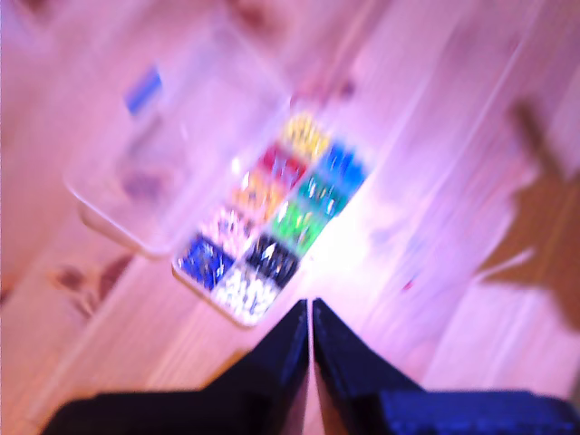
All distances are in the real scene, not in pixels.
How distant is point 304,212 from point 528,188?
17.6 cm

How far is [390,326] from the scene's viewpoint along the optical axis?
0.910ft

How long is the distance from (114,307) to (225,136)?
138mm

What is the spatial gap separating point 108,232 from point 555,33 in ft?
1.296

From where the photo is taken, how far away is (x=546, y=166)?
32.0 cm

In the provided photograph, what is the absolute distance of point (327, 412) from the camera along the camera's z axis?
102 mm

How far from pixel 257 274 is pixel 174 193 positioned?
0.270 ft

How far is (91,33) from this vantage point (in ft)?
1.012

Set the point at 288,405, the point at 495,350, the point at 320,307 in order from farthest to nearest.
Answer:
1. the point at 495,350
2. the point at 320,307
3. the point at 288,405

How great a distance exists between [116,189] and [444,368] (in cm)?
25.2

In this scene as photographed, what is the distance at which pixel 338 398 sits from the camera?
0.085 meters

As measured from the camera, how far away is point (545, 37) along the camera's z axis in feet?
1.151

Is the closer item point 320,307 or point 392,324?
point 320,307

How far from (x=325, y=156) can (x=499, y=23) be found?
19.9cm

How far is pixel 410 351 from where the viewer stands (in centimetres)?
27.4

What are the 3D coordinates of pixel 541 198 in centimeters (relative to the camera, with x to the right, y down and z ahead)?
(18.6, -1.9, 31.3)

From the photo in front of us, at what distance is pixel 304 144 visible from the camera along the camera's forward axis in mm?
302

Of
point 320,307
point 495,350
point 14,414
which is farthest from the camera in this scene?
point 495,350

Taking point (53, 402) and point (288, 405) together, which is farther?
point (53, 402)

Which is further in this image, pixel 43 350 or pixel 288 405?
pixel 43 350

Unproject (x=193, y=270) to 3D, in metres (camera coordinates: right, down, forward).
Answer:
(-0.068, 0.032, 0.271)

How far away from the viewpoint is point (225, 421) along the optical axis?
54 mm

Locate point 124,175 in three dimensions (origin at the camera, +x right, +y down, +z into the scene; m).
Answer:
(-0.119, -0.033, 0.285)
